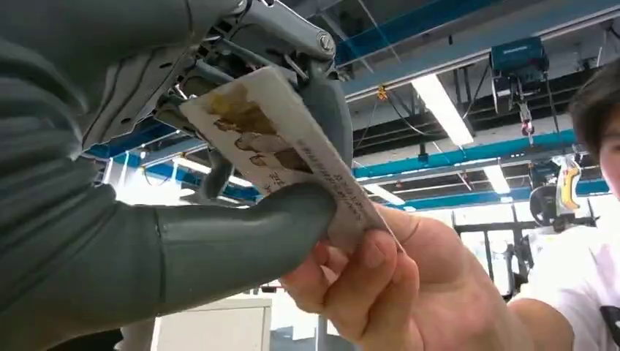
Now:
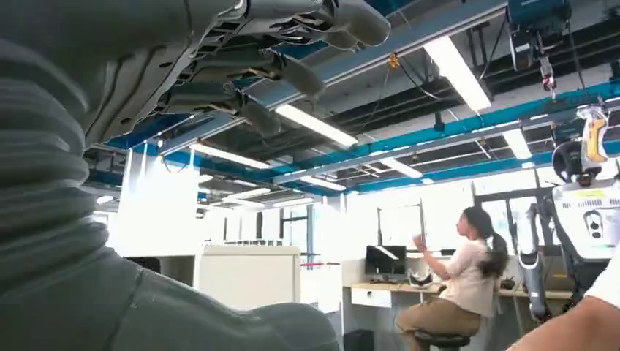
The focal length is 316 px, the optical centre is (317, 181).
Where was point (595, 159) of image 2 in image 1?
[569, 205]
